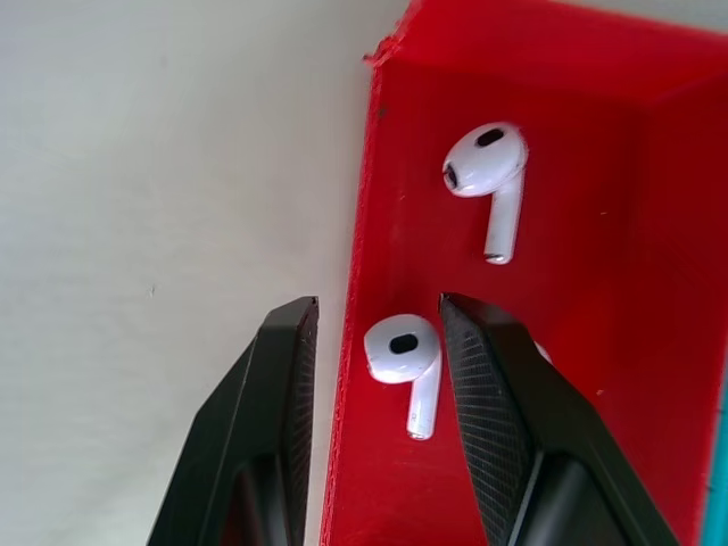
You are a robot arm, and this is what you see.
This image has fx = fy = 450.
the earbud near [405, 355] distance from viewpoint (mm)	111
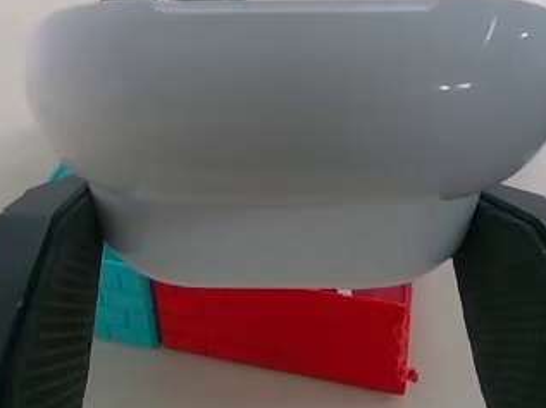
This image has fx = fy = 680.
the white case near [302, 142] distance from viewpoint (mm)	73
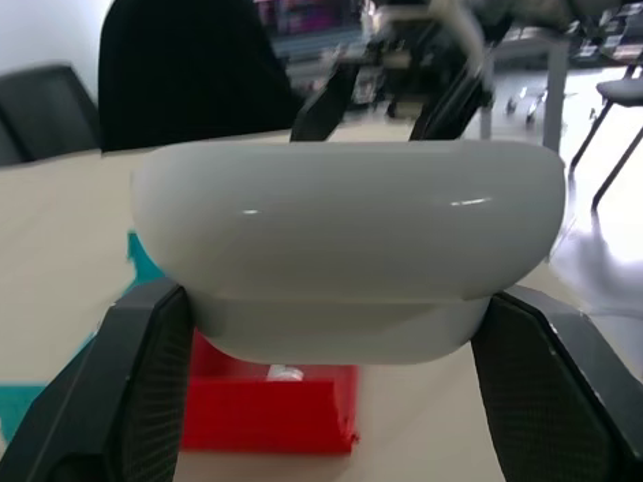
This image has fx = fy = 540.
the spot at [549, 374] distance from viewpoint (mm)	73
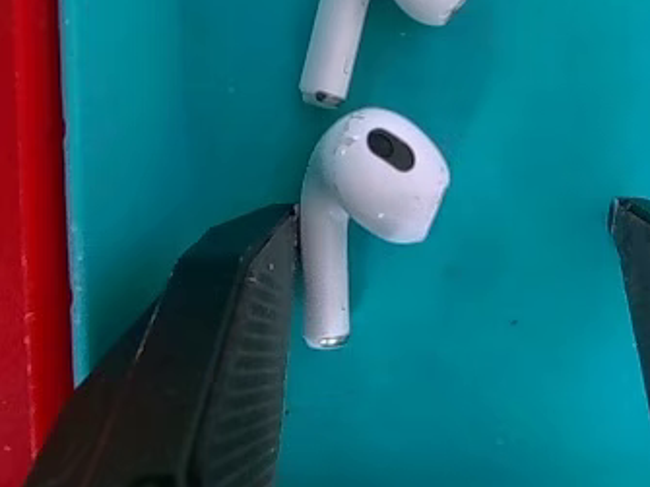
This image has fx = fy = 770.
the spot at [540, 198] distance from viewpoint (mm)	107
